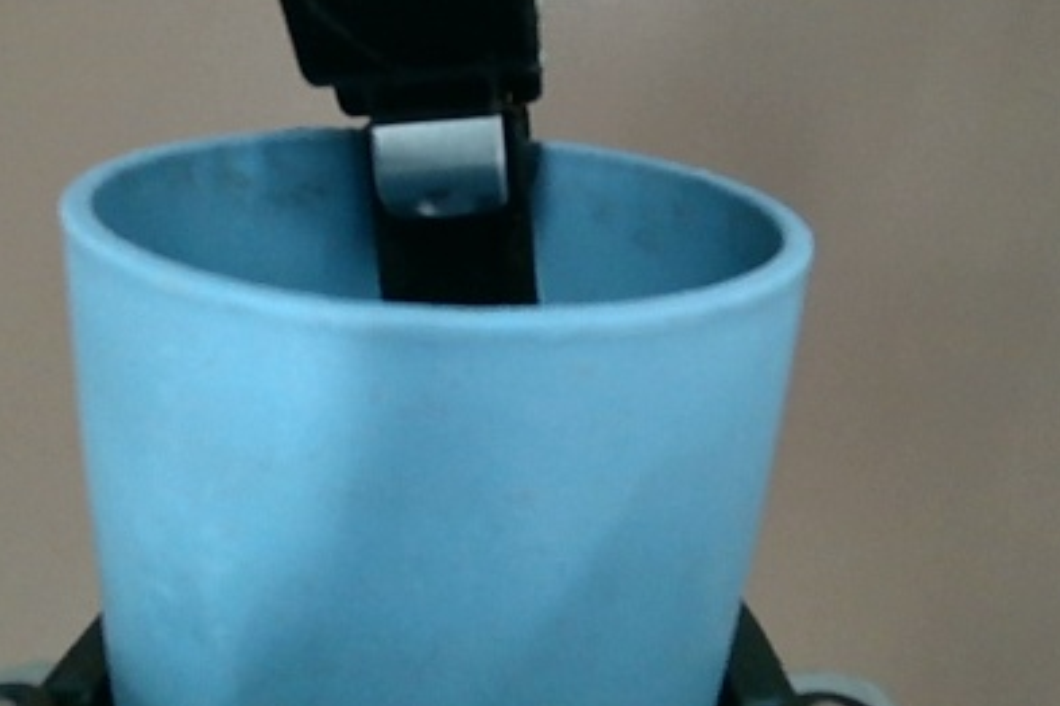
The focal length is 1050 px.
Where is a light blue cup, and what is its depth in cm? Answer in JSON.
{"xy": [427, 551], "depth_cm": 8.6}
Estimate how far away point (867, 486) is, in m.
0.53
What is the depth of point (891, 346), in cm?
54.0
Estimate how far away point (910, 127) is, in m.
0.56
